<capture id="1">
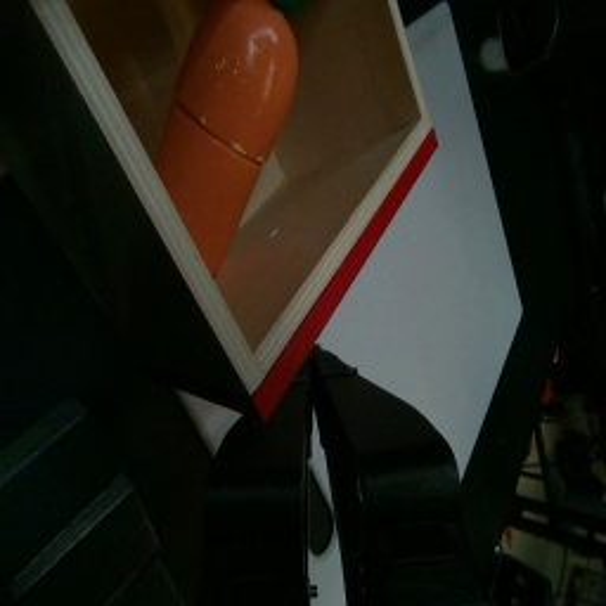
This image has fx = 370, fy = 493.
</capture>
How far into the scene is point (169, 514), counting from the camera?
around 18.0 centimetres
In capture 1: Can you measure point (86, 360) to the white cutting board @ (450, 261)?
around 30.4 centimetres
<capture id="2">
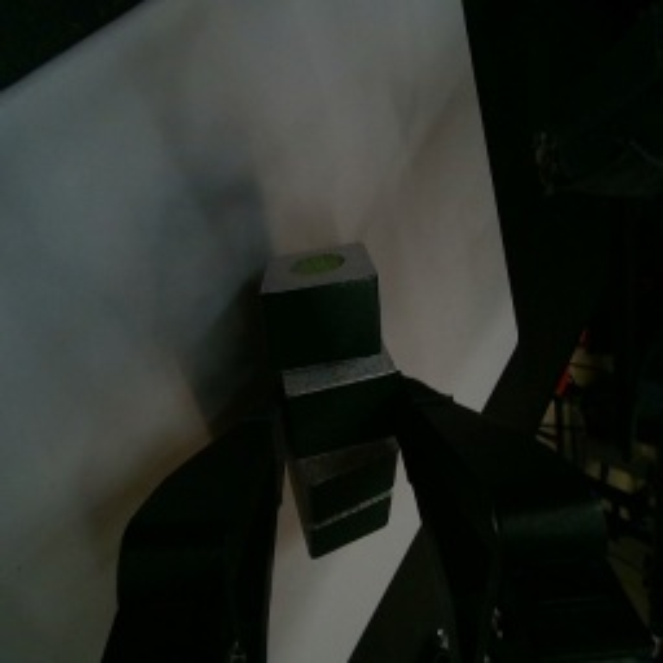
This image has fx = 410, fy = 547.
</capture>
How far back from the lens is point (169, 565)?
around 6.9 centimetres
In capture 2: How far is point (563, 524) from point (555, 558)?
around 0.5 centimetres
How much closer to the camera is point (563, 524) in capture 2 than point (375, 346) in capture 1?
20.6 centimetres
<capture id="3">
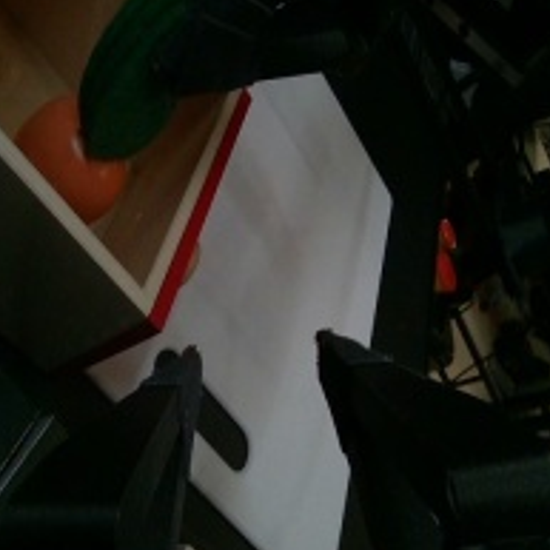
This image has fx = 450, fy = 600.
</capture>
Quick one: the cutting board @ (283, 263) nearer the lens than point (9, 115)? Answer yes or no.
no
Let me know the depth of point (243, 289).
around 32.8 centimetres
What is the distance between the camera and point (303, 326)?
around 36.7 centimetres
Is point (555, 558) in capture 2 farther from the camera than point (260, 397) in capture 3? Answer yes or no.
no
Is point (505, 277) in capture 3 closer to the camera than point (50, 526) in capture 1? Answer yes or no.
no
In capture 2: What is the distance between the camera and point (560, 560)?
around 7.2 centimetres
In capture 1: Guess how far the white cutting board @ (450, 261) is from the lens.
around 34.9 centimetres
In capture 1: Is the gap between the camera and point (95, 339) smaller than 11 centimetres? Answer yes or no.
no
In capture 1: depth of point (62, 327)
around 15.5 centimetres
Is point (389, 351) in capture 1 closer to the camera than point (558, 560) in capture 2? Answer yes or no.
no
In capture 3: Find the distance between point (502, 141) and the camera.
around 100.1 centimetres
